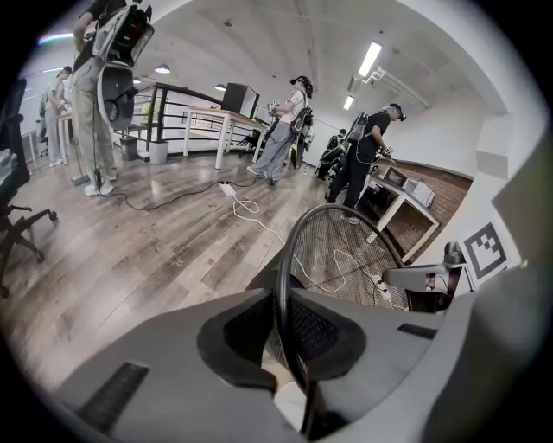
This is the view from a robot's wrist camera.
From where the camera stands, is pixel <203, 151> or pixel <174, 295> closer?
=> pixel <174, 295>
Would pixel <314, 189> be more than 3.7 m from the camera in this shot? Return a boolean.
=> False
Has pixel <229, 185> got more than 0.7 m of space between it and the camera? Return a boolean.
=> True
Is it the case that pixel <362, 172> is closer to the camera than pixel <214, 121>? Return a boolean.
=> True
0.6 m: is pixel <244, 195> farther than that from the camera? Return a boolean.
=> True
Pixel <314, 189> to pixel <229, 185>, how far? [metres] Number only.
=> 1.73
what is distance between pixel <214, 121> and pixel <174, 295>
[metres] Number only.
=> 2.92
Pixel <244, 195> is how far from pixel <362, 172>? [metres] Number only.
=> 1.36
